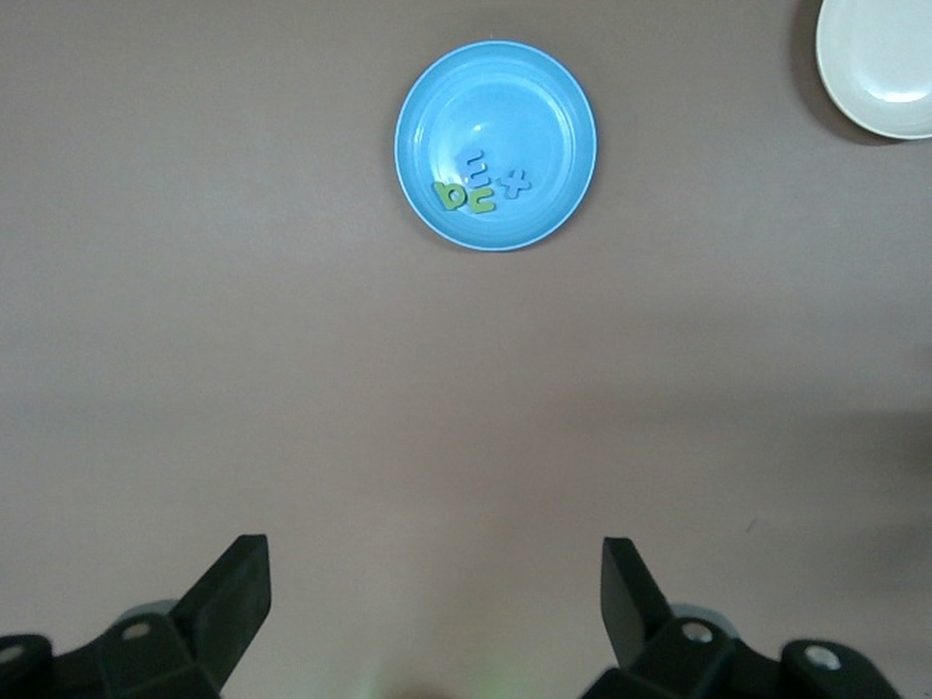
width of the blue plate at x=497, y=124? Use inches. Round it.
8 inches
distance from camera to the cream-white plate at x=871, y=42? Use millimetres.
540 millimetres
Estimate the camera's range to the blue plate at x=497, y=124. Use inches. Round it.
22 inches
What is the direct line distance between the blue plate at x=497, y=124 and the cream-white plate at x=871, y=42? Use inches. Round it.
14 inches
